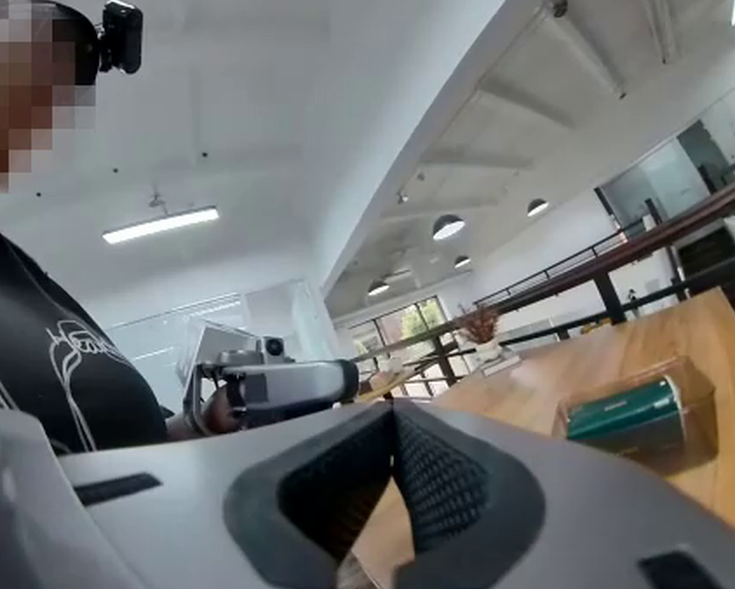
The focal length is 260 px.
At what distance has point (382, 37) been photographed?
62.61 inches

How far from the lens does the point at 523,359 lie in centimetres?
103.0

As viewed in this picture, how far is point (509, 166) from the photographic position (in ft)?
17.436

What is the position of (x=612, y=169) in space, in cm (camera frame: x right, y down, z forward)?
(615.1, -304.0, 459.2)

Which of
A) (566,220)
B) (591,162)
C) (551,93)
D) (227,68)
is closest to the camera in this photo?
(227,68)

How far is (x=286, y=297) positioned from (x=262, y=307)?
428mm

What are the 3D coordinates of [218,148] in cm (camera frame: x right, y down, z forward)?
(-203.7, -190.2, 299.5)

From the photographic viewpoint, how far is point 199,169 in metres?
3.147

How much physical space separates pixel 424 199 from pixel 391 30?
172.52 inches

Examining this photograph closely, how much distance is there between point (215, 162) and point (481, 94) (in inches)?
162.72

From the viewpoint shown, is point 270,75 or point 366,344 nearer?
point 270,75

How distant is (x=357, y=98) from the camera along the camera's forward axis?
2.135 m

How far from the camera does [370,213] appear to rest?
2628 mm

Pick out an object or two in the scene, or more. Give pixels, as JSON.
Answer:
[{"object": "holder", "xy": [701, 399]}, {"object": "pack", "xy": [626, 419]}]

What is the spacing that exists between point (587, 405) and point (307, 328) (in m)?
4.183

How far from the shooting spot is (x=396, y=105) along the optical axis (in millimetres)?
1729

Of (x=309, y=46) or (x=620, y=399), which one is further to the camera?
(x=309, y=46)

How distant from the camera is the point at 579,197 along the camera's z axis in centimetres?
556.2
